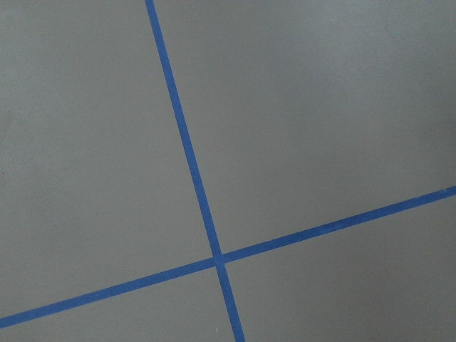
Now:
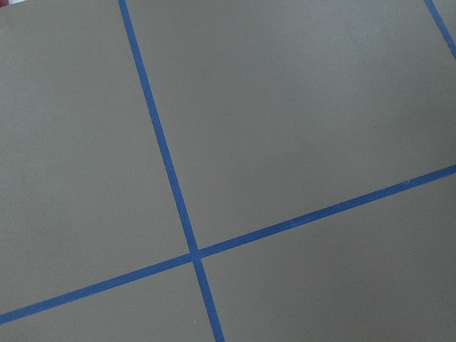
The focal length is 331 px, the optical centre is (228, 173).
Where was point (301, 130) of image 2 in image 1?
[334, 131]
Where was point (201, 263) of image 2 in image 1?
[224, 269]
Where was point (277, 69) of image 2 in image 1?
[310, 64]
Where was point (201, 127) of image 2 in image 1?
[228, 124]
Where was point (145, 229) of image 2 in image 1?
[166, 230]
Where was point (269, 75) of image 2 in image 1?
[301, 70]
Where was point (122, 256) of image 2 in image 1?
[142, 257]
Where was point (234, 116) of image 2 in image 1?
[263, 113]
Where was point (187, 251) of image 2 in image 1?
[210, 256]
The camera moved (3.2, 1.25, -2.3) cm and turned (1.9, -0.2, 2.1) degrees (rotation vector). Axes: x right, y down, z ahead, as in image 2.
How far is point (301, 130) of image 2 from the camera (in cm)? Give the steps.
In image 1: (334, 131)
Lens distortion: small
Corrected for the turn = (334, 131) rotated by (-1.9, 0.2, -2.1) degrees = (333, 138)
Shift in x = 333 - 301 = 32 px
Pixels from centre = 333 - 228 = 105 px
Depth = (focal length * move right - pixels from centre * move ahead) / shift = (331 * 3.2 - 105 * (-2.3)) / 32 = (1059.2 - (-241.5)) / 32 = 1300.7 / 32 = 40.6 cm
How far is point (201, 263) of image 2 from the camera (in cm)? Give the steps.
In image 1: (224, 269)
Lens distortion: small
Corrected for the turn = (224, 269) rotated by (-1.9, 0.2, -2.1) degrees = (229, 281)
Shift in x = 229 - 201 = 28 px
Pixels from centre = 229 - 228 = 1 px
Depth = (focal length * move right - pixels from centre * move ahead) / shift = (331 * 3.2 - 1 * (-2.3)) / 28 = (1059.2 - (-2.3)) / 28 = 1061.5 / 28 = 37.9 cm
